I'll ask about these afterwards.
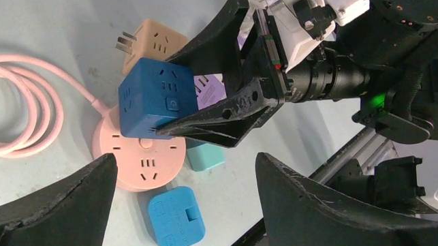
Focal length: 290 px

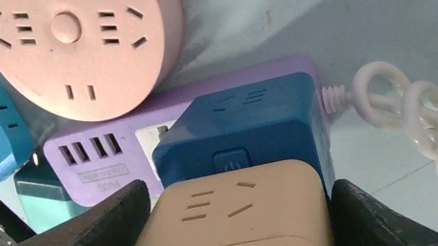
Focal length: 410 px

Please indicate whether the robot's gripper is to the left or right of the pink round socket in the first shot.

right

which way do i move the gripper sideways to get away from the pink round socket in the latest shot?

right

